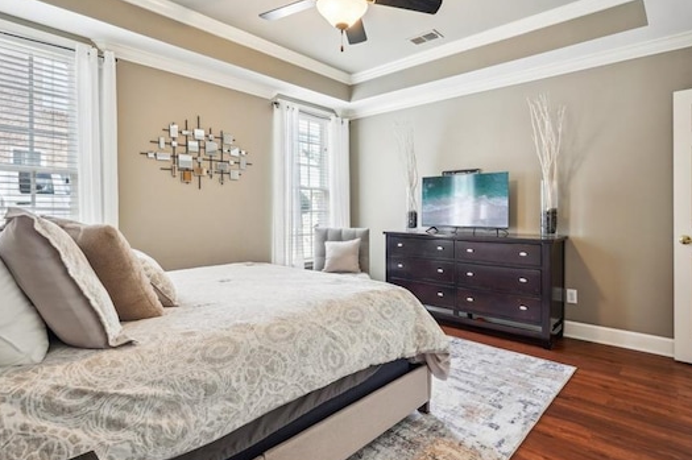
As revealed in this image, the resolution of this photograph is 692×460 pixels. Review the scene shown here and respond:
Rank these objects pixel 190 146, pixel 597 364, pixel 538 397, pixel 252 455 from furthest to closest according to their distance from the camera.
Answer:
pixel 190 146 > pixel 597 364 > pixel 538 397 > pixel 252 455

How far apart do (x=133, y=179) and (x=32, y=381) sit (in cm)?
259

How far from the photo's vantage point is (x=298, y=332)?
1579mm

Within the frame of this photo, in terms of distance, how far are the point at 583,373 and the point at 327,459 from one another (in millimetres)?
2135

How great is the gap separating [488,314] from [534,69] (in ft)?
7.90

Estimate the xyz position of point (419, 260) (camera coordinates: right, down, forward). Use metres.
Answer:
(0.79, 0.31, 4.06)

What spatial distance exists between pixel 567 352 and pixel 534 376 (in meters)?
0.69

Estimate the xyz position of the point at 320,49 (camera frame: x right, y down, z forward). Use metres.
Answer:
(-0.26, -1.91, 3.96)

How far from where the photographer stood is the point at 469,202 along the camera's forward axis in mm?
3925

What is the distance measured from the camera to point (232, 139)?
3.97m

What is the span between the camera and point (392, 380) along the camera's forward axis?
2.05 meters

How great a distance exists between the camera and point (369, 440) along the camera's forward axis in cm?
187

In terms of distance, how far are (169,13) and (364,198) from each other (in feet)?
10.0

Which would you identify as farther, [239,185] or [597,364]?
[239,185]

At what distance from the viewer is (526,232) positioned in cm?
379

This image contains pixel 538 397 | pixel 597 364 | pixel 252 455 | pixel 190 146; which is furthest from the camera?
pixel 190 146

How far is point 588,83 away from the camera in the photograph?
3.40 m

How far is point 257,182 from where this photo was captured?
4.21m

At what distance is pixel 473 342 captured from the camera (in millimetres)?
3483

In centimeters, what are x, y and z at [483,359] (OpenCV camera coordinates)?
(109, 102, 307)

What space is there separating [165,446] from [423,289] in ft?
10.5

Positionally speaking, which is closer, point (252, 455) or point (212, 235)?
point (252, 455)

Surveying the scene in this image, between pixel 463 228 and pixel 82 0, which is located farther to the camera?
pixel 463 228
